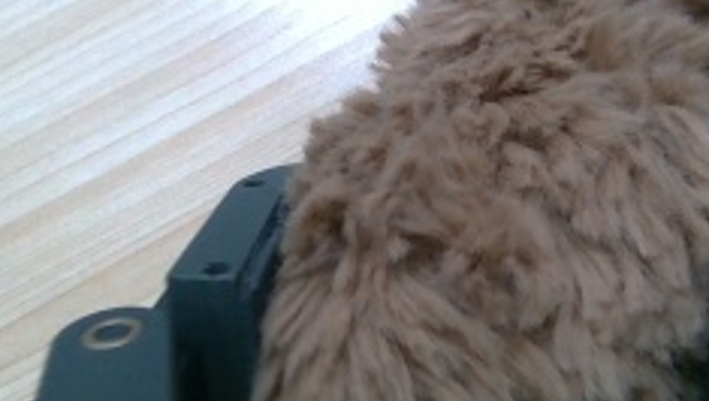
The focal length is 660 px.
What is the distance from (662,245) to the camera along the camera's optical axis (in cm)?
7.9

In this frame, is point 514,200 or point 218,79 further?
point 218,79

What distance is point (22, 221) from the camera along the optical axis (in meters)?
0.232

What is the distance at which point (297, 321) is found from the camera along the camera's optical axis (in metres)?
0.085

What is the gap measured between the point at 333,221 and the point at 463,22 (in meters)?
0.035

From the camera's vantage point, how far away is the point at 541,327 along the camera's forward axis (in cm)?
7.8

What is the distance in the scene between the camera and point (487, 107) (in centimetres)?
8.9

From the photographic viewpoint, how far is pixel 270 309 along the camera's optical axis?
87 millimetres

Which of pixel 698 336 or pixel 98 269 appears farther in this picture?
pixel 98 269

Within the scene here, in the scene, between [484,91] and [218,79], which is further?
[218,79]

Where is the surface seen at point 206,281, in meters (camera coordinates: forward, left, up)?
(0.081, 0.017, -0.010)

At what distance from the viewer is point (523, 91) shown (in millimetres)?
90

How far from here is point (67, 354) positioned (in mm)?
74

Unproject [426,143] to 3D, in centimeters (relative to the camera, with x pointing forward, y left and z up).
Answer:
(8.9, -1.0, 0.8)

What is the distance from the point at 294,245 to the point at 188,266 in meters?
0.014

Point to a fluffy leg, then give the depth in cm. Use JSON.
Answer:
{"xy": [499, 263], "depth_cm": 8.0}

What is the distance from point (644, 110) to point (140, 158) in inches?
7.29

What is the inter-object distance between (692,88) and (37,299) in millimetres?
199
